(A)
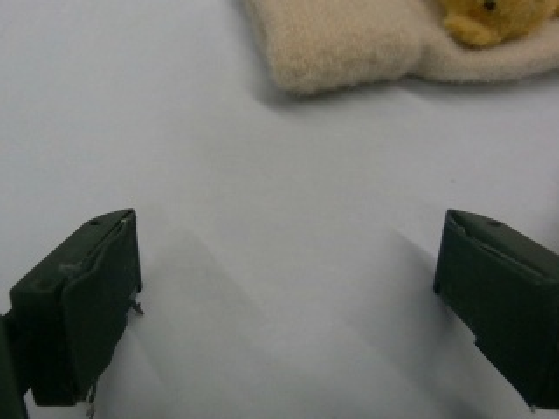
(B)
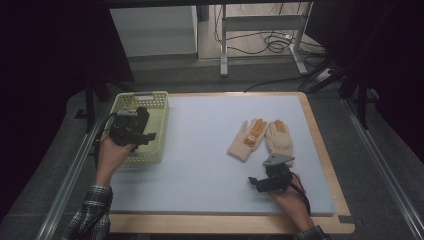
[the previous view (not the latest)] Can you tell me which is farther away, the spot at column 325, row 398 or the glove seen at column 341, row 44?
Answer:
the glove seen at column 341, row 44
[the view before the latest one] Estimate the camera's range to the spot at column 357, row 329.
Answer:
9.9 cm
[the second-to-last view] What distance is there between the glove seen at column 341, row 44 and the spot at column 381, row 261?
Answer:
6.9 cm
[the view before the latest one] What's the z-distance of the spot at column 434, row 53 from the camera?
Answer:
12.9 cm
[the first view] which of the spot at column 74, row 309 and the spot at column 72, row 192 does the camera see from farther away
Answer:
the spot at column 72, row 192
